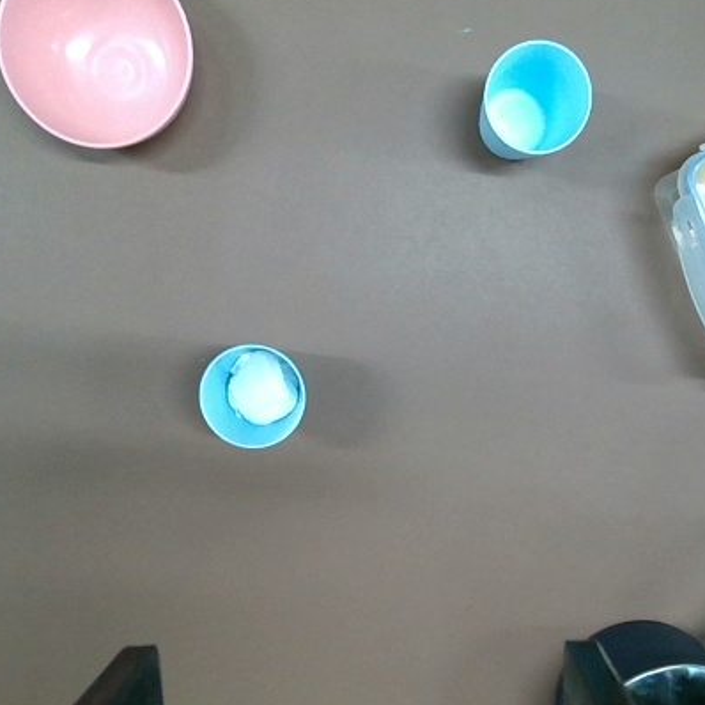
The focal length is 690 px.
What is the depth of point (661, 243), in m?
0.580
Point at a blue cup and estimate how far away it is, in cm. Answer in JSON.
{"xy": [537, 89], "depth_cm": 53.8}
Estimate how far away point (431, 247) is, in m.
0.566
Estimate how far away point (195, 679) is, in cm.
61.7
